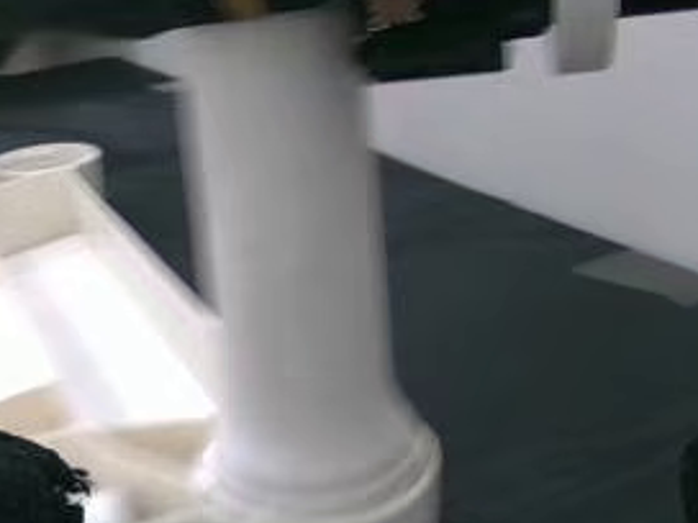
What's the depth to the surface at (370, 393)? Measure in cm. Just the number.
22
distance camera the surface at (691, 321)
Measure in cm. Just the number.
41
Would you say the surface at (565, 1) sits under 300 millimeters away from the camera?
Yes
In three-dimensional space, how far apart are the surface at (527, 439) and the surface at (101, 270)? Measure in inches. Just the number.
8
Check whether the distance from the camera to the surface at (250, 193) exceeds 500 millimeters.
No
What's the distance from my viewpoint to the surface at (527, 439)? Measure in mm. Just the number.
327
